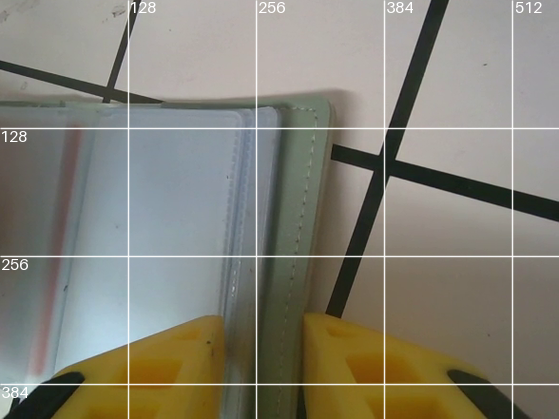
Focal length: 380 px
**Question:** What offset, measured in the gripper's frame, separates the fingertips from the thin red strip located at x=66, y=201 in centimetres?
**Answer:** left by 7 centimetres, up by 1 centimetre, forward by 4 centimetres

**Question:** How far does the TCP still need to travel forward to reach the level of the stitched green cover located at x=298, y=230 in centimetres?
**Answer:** 1 centimetre

